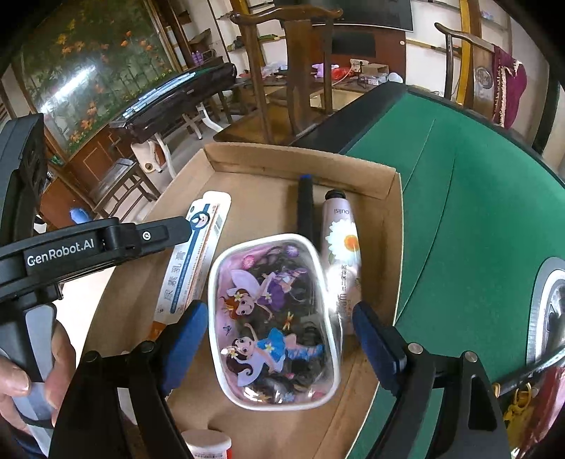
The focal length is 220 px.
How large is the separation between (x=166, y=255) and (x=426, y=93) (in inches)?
23.60

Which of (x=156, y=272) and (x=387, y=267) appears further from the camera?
(x=156, y=272)

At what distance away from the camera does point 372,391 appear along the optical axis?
87mm

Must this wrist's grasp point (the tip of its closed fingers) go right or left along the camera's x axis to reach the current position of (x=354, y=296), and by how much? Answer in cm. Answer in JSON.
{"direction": "right", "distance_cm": 4.9}

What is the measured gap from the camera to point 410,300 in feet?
0.45

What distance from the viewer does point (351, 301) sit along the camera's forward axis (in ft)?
0.44

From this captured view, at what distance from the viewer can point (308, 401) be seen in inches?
3.41

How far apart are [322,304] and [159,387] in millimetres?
85

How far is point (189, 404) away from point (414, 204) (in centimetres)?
26.1

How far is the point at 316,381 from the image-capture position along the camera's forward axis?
0.09 metres

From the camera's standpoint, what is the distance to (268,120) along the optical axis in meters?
0.62

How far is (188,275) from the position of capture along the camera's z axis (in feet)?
0.49

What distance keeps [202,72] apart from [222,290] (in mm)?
1666

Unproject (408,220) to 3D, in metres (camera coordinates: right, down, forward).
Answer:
(0.118, -0.022, 0.174)

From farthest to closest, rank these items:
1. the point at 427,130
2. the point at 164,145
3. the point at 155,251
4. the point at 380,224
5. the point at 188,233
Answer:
1. the point at 164,145
2. the point at 427,130
3. the point at 380,224
4. the point at 188,233
5. the point at 155,251

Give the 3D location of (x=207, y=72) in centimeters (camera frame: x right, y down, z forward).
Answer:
(-47.7, -115.1, 106.2)

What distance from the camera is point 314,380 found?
0.300 feet

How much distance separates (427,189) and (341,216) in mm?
122

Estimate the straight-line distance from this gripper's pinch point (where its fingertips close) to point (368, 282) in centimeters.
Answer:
6.7

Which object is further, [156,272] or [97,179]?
[97,179]

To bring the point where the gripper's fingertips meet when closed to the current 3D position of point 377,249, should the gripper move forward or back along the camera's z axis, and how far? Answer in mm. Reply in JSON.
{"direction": "forward", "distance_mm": 29}

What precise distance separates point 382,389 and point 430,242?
5.02 inches

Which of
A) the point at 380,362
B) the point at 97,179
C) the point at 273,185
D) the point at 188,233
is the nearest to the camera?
the point at 380,362

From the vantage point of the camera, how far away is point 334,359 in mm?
94

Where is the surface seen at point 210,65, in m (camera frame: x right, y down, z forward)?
(-0.910, -2.367, 2.045)

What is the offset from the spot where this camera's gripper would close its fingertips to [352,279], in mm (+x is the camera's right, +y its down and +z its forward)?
(48, -13, 9)

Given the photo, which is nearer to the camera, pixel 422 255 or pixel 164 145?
pixel 422 255
